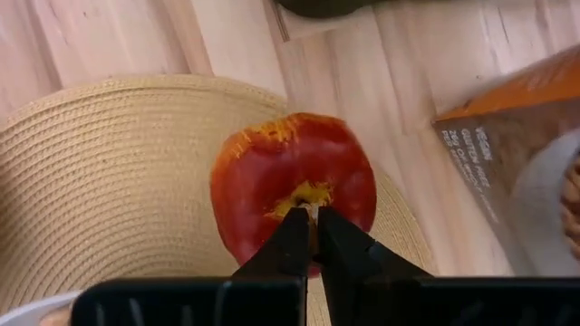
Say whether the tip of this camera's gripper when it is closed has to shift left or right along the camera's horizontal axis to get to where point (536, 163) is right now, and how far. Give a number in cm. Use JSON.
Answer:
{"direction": "right", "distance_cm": 10.3}

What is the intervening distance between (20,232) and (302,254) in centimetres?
20.7

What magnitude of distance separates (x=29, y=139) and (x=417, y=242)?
26.4cm

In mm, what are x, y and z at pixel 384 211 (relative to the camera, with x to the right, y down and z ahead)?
(67, 32, 204)

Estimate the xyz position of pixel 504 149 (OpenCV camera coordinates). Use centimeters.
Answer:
(10.9, -0.8, 14.8)

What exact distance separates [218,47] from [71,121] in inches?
4.11

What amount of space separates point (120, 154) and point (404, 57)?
0.199 meters

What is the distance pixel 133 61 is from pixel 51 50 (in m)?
0.050

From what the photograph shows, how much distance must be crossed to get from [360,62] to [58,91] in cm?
19.6

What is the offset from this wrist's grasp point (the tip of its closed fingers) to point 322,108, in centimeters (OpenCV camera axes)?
(1.2, -5.7, 8.9)

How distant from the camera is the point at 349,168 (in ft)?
0.362

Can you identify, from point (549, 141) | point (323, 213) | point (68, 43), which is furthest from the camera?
point (68, 43)

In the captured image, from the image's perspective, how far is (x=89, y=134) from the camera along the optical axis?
7.31 inches

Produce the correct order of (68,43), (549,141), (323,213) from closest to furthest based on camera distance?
(323,213) < (549,141) < (68,43)

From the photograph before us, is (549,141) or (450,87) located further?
(450,87)

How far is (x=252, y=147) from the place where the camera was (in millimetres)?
109

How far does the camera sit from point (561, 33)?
0.696ft

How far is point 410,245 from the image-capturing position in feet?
0.677

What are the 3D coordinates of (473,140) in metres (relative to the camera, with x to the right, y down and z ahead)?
(0.106, -0.014, 0.167)

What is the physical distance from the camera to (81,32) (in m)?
0.184

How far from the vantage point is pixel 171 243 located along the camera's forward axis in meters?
0.191

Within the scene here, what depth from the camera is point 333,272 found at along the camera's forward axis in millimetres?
81

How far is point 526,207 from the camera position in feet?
0.498

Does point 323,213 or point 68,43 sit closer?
point 323,213

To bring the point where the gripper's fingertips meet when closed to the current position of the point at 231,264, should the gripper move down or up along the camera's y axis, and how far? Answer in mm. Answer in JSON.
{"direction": "down", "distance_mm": 48}

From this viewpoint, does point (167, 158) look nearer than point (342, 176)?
No

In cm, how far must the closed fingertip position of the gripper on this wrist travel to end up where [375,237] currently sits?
11.1
